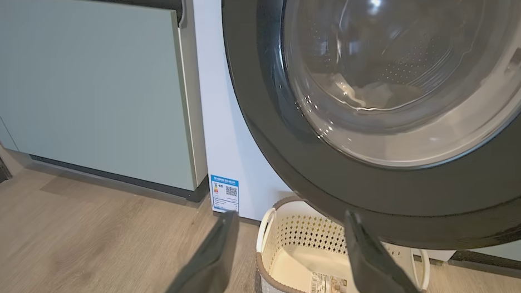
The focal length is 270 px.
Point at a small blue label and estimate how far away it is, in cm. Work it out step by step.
Location: (224, 193)
Opposite edges: (210, 193), (238, 192)
Apparent size = sqrt((238 - 210)**2 + (193 - 192)**2) = 28 px
True size ~ 7.1 cm
Distance from the camera = focal length * true size / apparent size = 270 * 7.1 / 28 = 68.5 cm
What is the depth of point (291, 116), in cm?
46.2
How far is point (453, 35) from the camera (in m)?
0.38
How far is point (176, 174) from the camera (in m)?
0.65
